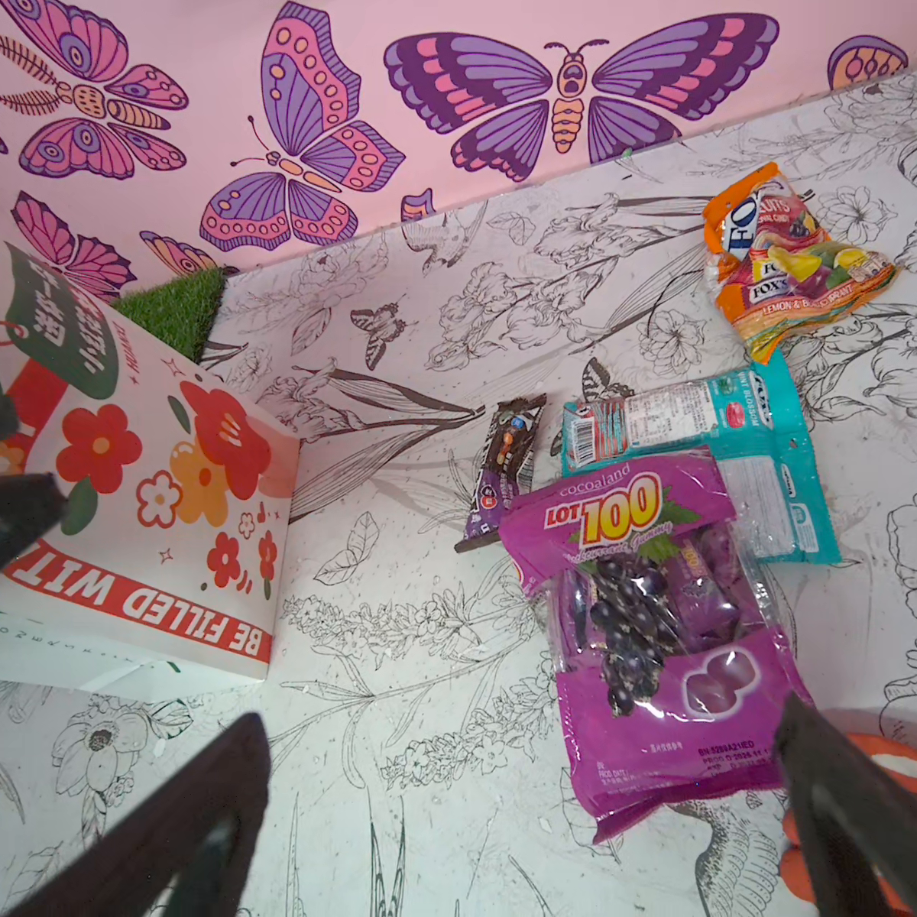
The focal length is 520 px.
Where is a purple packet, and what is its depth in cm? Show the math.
Pixel: (517, 415)
Endpoints: (479, 546), (522, 399)
Apparent size = √((522 − 479)² + (546 − 399)²) = 153 px
Actual size ≈ 11.2 cm
Distance = focal length × actual size / apparent size = 520 × 11.2 / 153 = 38.1 cm
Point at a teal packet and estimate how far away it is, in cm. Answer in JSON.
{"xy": [737, 412], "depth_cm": 34.1}
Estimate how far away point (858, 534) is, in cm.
31.7
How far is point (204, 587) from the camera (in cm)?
34.9
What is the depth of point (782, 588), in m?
0.317
